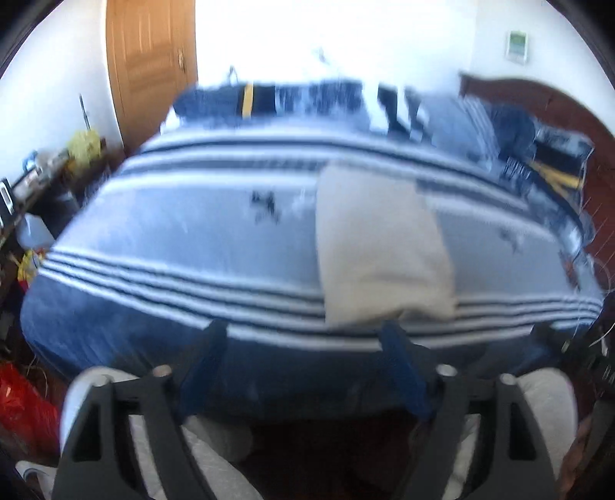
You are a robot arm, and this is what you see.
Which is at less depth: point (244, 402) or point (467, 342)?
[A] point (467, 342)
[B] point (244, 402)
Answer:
B
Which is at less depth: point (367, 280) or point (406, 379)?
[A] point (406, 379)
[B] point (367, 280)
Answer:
A
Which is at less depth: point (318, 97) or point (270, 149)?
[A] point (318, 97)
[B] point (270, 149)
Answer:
B
